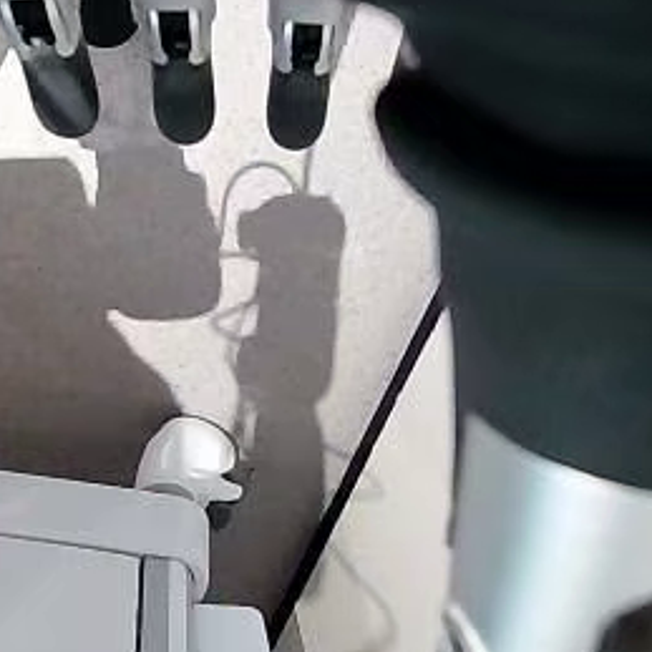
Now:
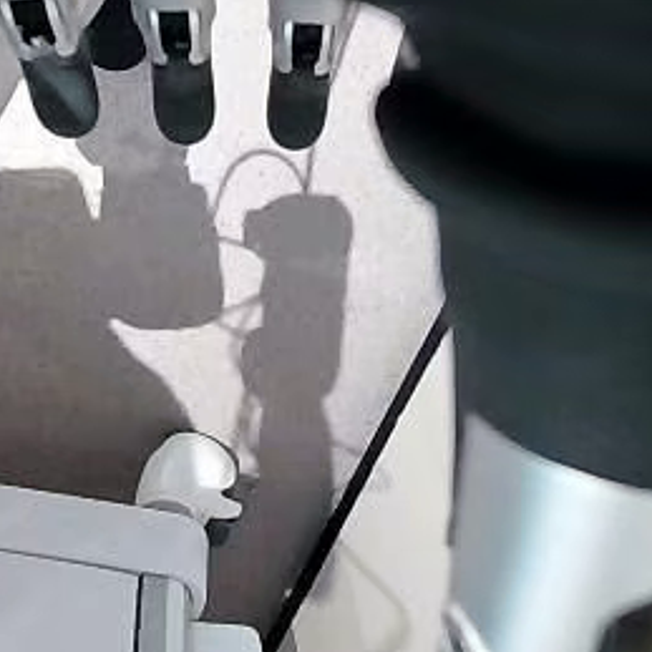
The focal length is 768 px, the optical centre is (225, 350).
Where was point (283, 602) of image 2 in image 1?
[286, 584]
